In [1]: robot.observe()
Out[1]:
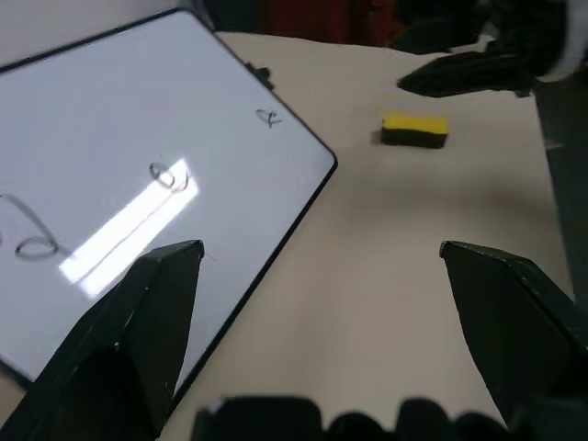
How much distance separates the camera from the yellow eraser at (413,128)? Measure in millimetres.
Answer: 399
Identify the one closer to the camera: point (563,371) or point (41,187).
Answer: point (563,371)
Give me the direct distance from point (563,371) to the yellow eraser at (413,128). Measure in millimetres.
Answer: 374
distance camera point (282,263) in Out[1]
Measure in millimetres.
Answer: 306
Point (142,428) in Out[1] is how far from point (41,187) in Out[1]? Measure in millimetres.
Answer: 203
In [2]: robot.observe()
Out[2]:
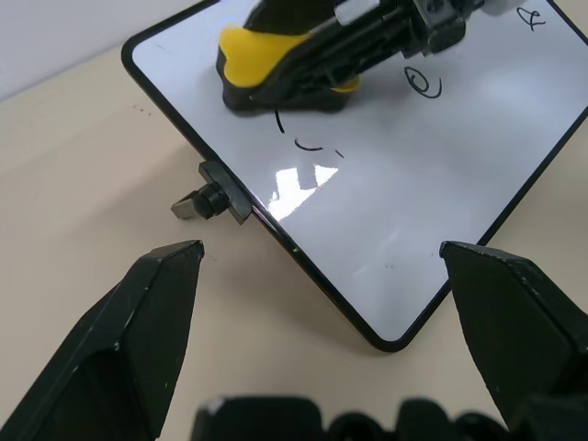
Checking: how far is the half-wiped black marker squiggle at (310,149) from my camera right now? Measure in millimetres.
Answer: 166
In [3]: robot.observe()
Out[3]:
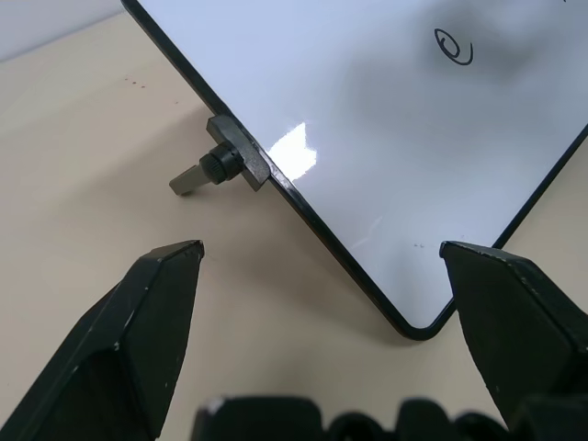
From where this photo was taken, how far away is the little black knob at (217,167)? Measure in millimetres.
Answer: 125
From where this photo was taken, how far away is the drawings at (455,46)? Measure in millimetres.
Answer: 170
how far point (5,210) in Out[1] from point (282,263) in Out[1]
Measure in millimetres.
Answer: 190
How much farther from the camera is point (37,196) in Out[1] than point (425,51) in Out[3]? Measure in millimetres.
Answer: 50
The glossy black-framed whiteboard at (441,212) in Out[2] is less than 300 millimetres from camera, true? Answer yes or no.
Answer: Yes
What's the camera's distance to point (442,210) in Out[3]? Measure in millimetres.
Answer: 152
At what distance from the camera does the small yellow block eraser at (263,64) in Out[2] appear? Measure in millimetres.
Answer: 154
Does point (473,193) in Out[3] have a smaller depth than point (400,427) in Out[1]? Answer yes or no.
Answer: No
